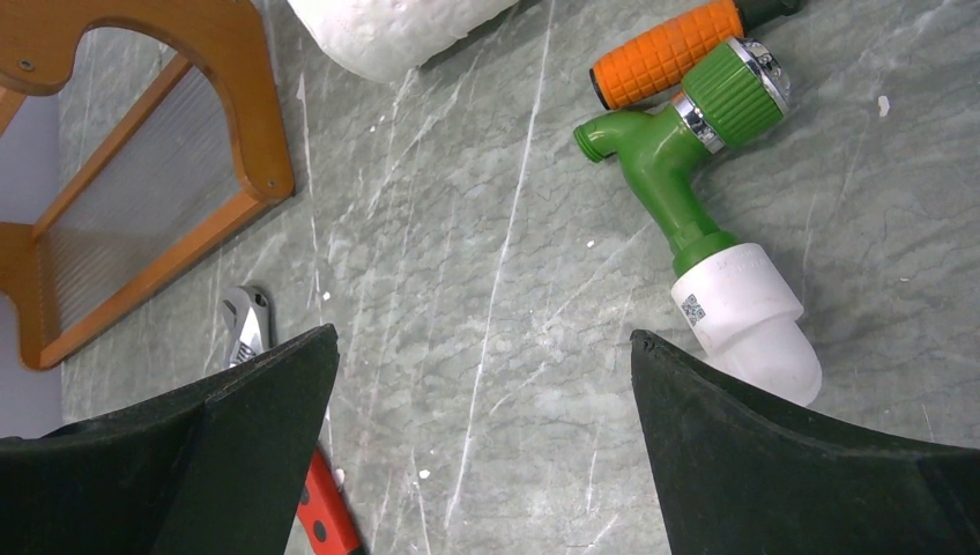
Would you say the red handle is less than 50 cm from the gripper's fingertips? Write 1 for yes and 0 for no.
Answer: 1
